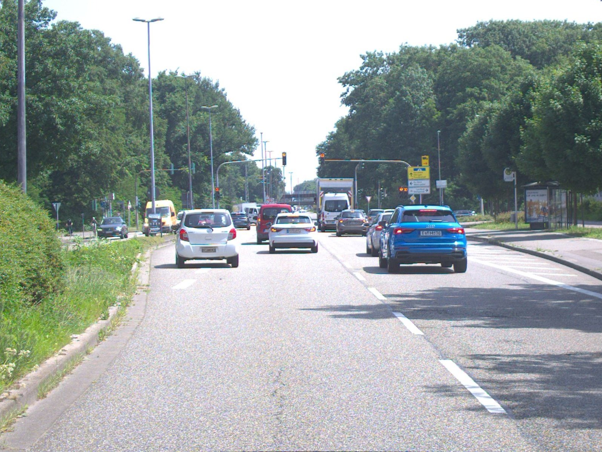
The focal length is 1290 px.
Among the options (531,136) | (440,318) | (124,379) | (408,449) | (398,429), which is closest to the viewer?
(408,449)

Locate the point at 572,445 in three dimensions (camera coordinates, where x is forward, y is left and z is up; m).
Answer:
(8.18, -1.73, -1.38)

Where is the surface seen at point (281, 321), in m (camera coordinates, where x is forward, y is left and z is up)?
(17.21, 0.26, -1.26)

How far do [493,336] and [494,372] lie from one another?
3502 millimetres

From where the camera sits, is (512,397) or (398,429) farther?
(512,397)

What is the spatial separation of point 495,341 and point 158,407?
20.0 ft

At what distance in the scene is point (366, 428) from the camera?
8.81 meters

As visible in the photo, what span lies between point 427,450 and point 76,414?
2.79m

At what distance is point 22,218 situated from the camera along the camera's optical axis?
1416 cm

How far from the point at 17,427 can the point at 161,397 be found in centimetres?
176

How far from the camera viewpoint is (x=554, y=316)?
715 inches

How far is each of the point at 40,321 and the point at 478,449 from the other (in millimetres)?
5681

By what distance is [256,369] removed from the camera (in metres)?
12.0

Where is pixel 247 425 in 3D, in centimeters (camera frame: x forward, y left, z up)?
(893, 37, -137)

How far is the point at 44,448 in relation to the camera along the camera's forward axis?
8026 millimetres

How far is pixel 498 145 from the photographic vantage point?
70317mm

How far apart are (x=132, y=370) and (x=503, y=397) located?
3.56m

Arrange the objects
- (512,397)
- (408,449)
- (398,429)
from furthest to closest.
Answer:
(512,397), (398,429), (408,449)

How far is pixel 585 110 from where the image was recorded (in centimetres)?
5335

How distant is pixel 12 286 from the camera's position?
12785mm

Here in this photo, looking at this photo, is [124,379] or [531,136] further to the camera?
[531,136]

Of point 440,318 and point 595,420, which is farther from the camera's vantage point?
point 440,318

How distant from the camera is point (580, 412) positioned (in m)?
9.57
